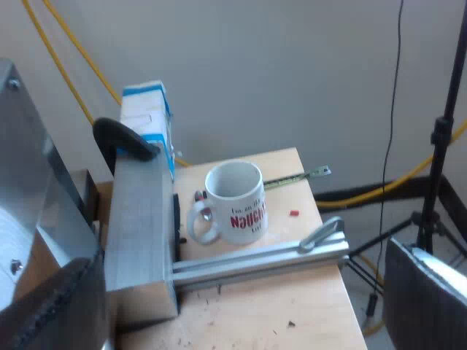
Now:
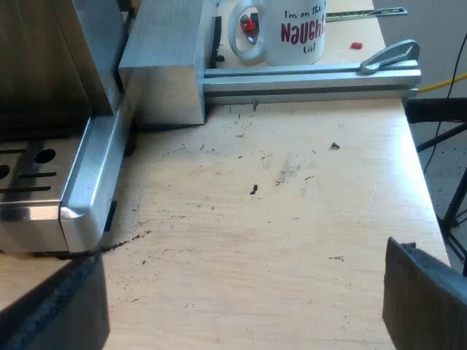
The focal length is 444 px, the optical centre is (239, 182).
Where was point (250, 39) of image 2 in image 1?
[206, 217]
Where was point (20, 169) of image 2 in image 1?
out of view
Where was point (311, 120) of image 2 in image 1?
[268, 298]
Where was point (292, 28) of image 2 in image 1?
[239, 218]
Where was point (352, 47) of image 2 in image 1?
[291, 214]
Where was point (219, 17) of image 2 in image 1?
[176, 195]
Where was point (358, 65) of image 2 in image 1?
[298, 244]
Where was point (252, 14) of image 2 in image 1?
[203, 192]
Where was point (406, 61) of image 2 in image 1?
[336, 234]
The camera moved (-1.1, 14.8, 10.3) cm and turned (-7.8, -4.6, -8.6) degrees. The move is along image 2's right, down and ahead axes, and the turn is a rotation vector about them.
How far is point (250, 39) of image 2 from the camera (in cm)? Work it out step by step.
Match in image 1: (206, 217)
Lens distortion: small
Corrected for the turn = (206, 217) rotated by (7.8, 4.6, 8.6) degrees = (241, 154)
Parallax in y = 154 - 39 = 115 px
Pixels from centre = 154 - 182 = -28 px
Depth = (focal length × move down - pixels from centre × move ahead) / parallax = (444 × 14.8 - (-28) × 10.3) / 115 = (6571.2 - (-288.4)) / 115 = 6859.6 / 115 = 59.6 cm
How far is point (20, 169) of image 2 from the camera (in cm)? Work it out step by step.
Match in image 1: out of view, so can't triangulate
Depth ≈ 39.4 cm
